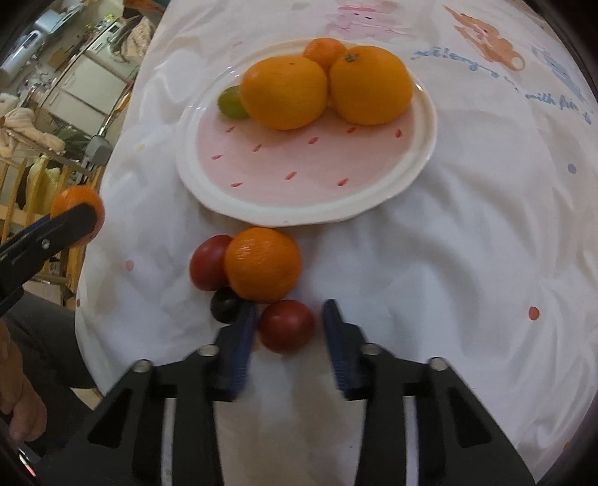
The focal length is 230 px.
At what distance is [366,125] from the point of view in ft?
0.457

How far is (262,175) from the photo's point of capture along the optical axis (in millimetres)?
158

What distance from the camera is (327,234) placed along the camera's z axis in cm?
13.6

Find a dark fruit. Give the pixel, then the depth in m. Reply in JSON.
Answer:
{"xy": [223, 305], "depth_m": 0.135}

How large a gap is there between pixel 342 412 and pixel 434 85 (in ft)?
0.798

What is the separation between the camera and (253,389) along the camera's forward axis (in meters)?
0.125

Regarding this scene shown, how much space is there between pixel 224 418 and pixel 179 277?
0.108 metres

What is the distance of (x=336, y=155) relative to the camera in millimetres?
150

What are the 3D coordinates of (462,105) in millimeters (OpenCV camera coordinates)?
(133, -110, 113)

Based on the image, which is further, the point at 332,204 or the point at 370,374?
the point at 332,204

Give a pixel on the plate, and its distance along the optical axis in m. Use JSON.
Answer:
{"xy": [299, 213], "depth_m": 0.124}

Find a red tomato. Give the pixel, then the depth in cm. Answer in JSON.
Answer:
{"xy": [286, 326], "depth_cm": 11.5}

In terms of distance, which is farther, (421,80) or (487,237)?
(421,80)

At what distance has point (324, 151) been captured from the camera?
15.3 centimetres

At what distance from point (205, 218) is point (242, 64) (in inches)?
6.27

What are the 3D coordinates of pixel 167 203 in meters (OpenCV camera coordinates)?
(-0.102, -0.038, 0.170)

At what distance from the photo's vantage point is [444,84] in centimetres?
11.9

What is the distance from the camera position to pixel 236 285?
115 mm

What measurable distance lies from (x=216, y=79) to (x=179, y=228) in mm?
148

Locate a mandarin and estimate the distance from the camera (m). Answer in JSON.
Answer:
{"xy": [264, 270], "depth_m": 0.110}

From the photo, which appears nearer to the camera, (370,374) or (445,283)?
(370,374)
